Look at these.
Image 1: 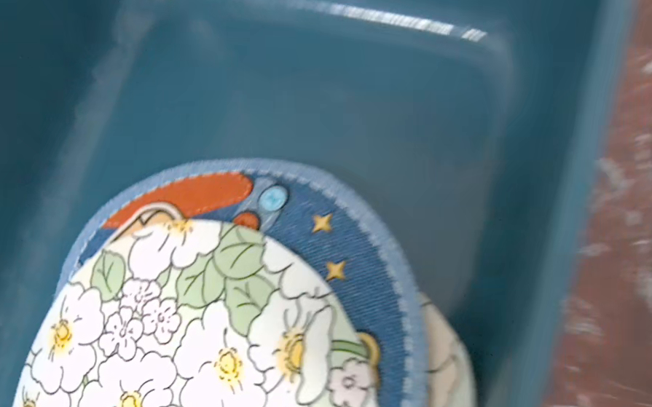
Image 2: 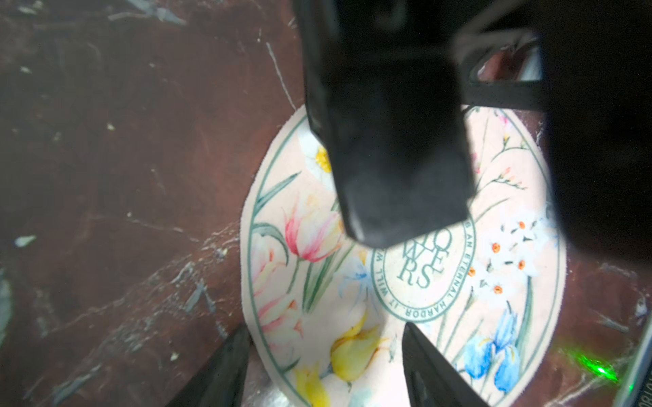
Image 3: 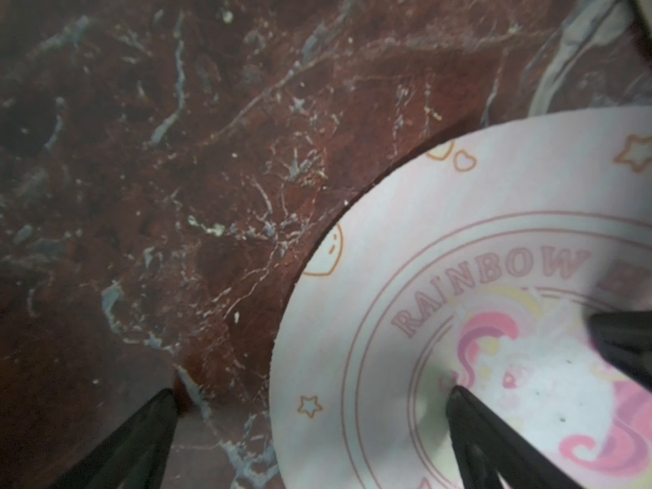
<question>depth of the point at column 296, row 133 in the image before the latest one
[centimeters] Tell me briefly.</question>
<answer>About 10.4 cm from the camera.</answer>
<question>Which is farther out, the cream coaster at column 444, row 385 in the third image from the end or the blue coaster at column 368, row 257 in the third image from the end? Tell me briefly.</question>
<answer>The blue coaster is the farther one.</answer>
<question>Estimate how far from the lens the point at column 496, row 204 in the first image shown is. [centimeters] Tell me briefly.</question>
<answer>20.6 cm or so.</answer>
